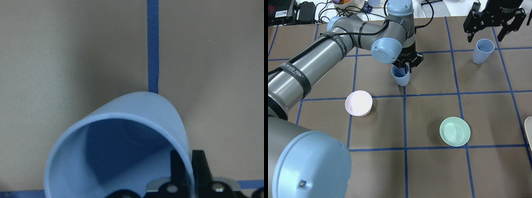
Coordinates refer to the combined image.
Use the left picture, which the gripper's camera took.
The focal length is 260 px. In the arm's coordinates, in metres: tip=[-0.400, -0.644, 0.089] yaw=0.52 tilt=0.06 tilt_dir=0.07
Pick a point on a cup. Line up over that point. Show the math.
Cup: pixel (120, 150)
Spot straight below the gripper: (180, 140)
Gap right in the picture ≈ -0.049 m
Gap up in the picture ≈ -0.015 m
Picture right, in the arm's axes = (cos(yaw), sin(yaw)) = (cos(0.52), sin(0.52)) = (0.868, 0.497)
Picture up, in the arm's axes = (-sin(yaw), cos(yaw)) = (-0.497, 0.868)
Move = gap right × picture right + gap up × picture up = -0.049 × (0.868, 0.497) + (-0.015) × (-0.497, 0.868) = (-0.035, -0.037) m
Target = tip + move = (-0.400, -0.644) + (-0.035, -0.037) = (-0.435, -0.681) m
Length of the move = √((-0.035)² + (-0.037)²) = 0.051 m
Already lined up (within 0.02 m)? 0.051 ≥ 0.02, so no
